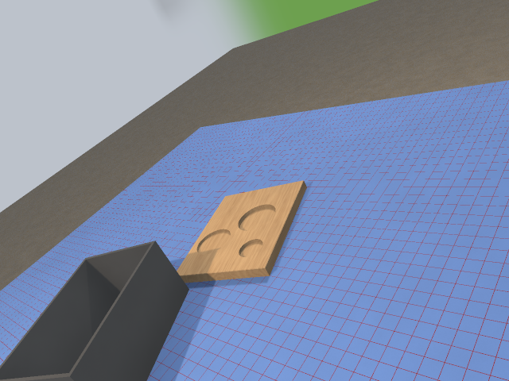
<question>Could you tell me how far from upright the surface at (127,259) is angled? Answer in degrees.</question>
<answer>~0°</answer>
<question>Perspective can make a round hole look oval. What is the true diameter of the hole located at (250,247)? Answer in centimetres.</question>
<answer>~2.5 centimeters</answer>
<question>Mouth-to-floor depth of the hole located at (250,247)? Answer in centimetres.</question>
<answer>~0.4 centimeters</answer>
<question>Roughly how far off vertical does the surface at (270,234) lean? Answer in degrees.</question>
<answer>~90°</answer>
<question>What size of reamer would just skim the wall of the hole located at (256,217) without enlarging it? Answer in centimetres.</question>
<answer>~4.4 centimeters</answer>
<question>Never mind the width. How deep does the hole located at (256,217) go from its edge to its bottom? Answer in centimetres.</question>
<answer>~0.5 centimeters</answer>
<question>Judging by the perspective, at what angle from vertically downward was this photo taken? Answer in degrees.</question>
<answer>~64°</answer>
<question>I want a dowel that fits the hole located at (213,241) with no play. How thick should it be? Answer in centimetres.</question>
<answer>~3.9 centimeters</answer>
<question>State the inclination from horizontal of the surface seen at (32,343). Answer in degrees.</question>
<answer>~90°</answer>
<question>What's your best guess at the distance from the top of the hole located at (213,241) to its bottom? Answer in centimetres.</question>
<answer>~0.3 centimeters</answer>
